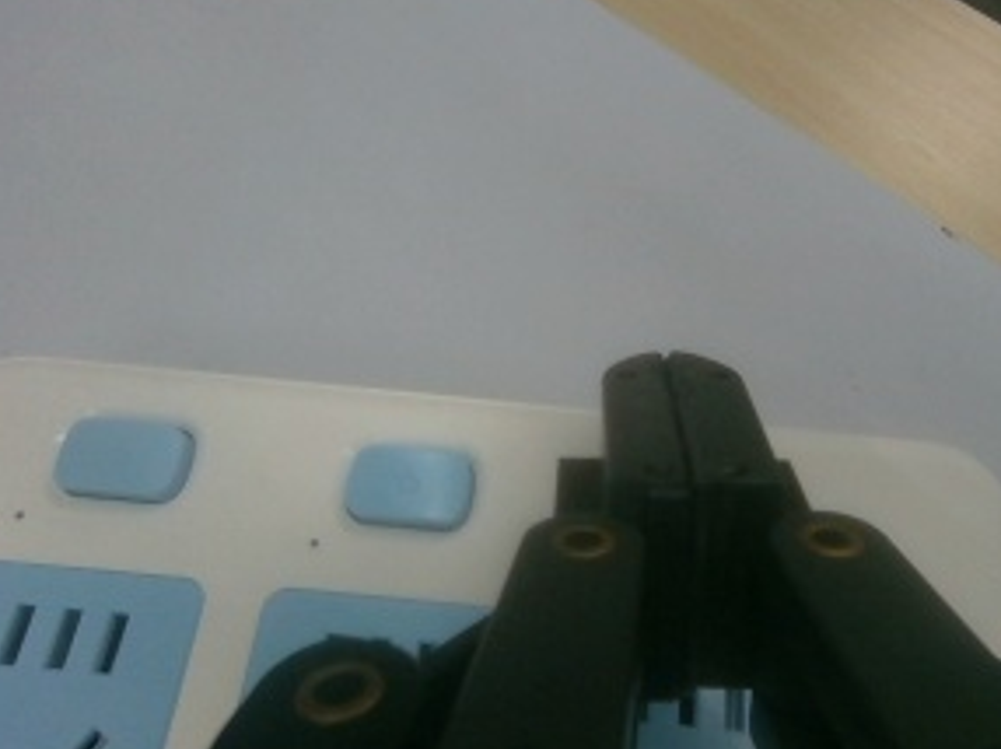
1. Give me the range from the camera to the pale blue switch buttons.
Options: 3 inches | 2 inches | 4 inches
4 inches
2. So how far away from us is the power strip in this picture?
Options: 4 inches | 9 inches | 18 inches
4 inches
